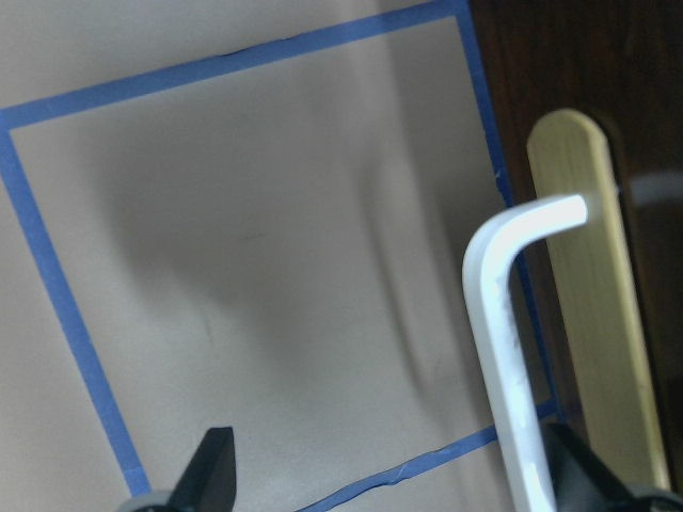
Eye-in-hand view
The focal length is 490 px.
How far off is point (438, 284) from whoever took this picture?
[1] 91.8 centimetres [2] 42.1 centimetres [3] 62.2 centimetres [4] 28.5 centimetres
4
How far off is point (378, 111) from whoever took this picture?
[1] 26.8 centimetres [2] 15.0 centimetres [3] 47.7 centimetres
1
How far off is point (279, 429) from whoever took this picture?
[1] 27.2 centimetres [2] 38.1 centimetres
1
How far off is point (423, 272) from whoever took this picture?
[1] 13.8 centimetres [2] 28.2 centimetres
2
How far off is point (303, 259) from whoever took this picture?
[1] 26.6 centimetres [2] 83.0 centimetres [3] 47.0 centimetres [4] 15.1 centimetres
1
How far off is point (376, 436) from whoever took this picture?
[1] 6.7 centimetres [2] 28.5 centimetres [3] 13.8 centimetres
2
